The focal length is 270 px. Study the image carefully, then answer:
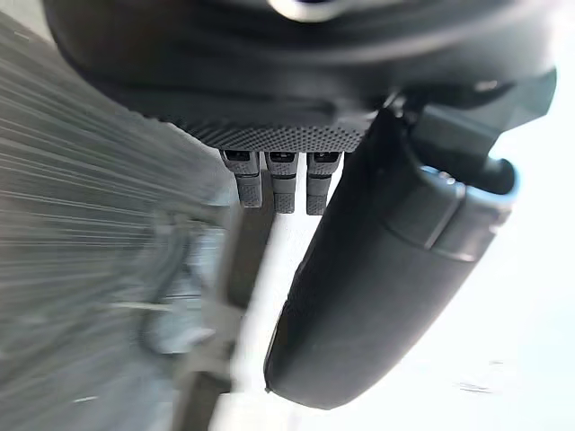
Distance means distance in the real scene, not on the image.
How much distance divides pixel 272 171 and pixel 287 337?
0.09 metres

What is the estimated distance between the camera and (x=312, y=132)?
0.232 ft

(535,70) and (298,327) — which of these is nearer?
(535,70)

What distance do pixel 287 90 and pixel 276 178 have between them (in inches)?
4.09

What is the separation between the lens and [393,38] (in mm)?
37

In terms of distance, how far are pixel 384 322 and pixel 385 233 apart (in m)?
0.02

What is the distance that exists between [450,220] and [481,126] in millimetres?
17

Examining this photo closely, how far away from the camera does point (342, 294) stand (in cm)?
5.3

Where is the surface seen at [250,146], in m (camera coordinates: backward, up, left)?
(-0.082, 0.025, 0.015)

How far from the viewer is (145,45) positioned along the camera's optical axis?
4.1 cm

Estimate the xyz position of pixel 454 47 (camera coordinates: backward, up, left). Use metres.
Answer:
(-0.038, 0.025, -0.022)

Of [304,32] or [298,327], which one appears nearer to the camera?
[304,32]

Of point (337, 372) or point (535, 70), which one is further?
point (337, 372)

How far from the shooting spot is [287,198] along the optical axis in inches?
7.16

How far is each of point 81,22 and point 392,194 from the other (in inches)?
2.18

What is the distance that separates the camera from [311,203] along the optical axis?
0.17 metres

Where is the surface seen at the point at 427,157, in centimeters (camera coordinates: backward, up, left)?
(-4.5, 1.2, -2.2)

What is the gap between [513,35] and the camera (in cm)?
3.6

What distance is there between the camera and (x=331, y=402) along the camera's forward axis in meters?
0.07

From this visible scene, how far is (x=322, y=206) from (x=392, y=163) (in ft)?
0.41

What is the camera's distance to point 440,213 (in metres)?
0.04
